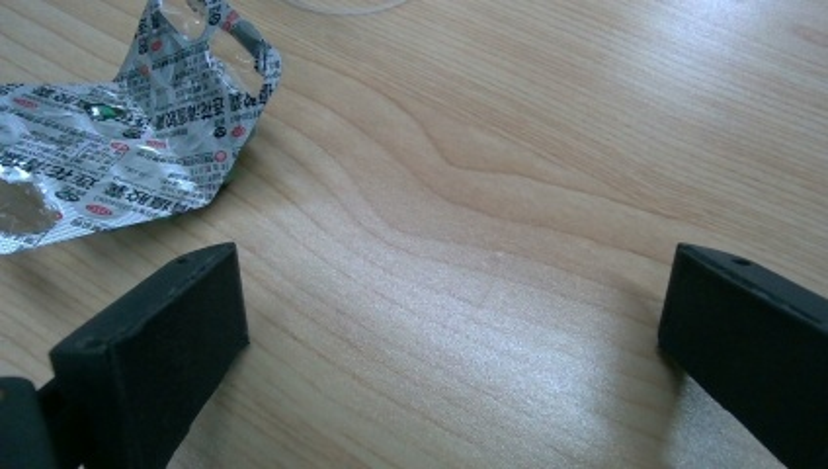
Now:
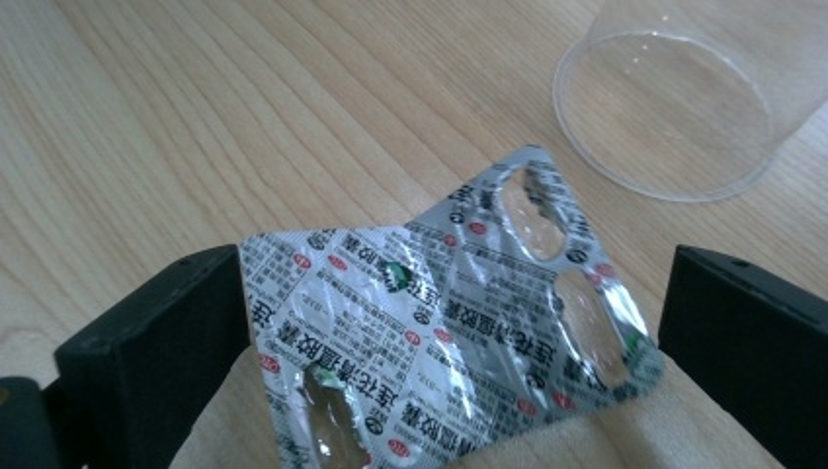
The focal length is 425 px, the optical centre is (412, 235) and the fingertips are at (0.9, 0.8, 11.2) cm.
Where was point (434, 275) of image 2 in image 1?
[142, 105]
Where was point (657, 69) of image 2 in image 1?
out of view
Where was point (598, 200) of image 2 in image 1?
[301, 26]
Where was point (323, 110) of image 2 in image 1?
[44, 18]
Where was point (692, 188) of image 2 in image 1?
[378, 1]
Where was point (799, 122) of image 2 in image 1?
out of view
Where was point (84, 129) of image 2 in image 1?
out of view
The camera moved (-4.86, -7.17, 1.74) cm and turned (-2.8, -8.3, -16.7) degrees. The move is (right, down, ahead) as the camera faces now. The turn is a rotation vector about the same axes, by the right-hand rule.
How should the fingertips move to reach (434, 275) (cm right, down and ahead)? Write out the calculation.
In image 1: (142, 105)
Lens distortion: small
Without the rotation = (142, 105) rotated by (2.8, 8.3, 16.7) degrees = (264, 32)
Shift in y = 32 - 275 = -243 px
Pixels from centre = 32 - 235 = -203 px
Depth = (focal length * move down - pixels from centre * move ahead) / shift = (425 * (-7.17) - (-203) * 1.74) / (-243) = (-3047.25 - (-353.22)) / (-243) = -2694.03 / (-243) = 11.1 cm
Right of the camera = (x - centre x) * depth / focal length = (434 - 412) * 11.1 / 425 = 0.6 cm
Down from the camera = (y - centre y) * depth / focal length = (275 - 235) * 11.1 / 425 = 1.0 cm
From the fingertips = (right, down, depth) - fingertips = (0.6, 1.0, 11.1) - (0.9, 0.8, 11.2) = (-0.3, 0.2, -0.1) cm
Between the fingers? yes
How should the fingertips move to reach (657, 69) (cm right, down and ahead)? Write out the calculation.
In image 1: out of view, so can't triangulate
Depth by eye ~ 14.3 cm
Right of the camera = (x - centre x) * depth / focal length = (657 - 412) * 14.3 / 425 = 8.2 cm
Down from the camera = (y - centre y) * depth / focal length = (69 - 235) * 14.3 / 425 = -5.6 cm
From the fingertips = (right, down, depth) - fingertips = (8.2, -5.6, 14.3) - (0.9, 0.8, 11.2) = (7.3, -6.4, 3.1) cm
Between the fingers? no
